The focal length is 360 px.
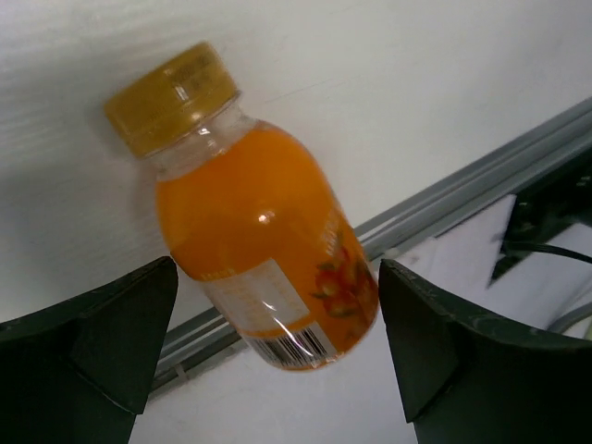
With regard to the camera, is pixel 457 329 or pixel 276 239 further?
pixel 276 239

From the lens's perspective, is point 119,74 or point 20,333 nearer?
point 20,333

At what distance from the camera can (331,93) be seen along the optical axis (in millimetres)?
170

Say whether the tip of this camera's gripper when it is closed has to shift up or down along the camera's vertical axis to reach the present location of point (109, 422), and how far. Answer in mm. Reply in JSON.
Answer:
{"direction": "down", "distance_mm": 36}

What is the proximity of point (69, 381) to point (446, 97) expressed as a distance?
22.1cm

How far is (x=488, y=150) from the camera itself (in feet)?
0.854

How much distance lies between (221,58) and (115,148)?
52mm

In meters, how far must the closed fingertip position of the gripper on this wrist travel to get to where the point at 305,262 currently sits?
0.035

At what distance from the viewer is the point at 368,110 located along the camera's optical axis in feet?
0.608

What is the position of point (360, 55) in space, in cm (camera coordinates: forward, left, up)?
(16.7, -3.3, 7.9)

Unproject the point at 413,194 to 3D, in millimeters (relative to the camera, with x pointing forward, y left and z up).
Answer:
(239, -82, 20)

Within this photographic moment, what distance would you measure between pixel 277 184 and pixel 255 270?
0.028 meters

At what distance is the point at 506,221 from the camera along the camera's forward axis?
31.7 cm

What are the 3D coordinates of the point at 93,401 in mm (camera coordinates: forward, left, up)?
(89, 48, -44)

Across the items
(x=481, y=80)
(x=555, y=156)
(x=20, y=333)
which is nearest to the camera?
(x=20, y=333)

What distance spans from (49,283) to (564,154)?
38.3cm

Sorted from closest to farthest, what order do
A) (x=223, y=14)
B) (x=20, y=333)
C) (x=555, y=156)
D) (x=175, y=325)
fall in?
(x=20, y=333)
(x=223, y=14)
(x=175, y=325)
(x=555, y=156)

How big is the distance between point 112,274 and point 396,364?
0.120 m

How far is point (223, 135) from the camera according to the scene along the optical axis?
0.371ft

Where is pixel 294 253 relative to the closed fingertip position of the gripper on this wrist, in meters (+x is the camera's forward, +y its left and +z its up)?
(-0.035, -0.007, 0.008)

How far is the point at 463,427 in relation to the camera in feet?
0.252

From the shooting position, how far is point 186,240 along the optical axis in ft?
0.374

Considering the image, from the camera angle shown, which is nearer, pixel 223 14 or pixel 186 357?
pixel 223 14

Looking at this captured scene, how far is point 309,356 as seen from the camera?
0.129m

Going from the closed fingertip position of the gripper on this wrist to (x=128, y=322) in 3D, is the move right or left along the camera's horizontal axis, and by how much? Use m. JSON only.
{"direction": "left", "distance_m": 0.042}

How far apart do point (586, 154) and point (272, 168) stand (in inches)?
13.66

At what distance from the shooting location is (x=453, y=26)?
0.616ft
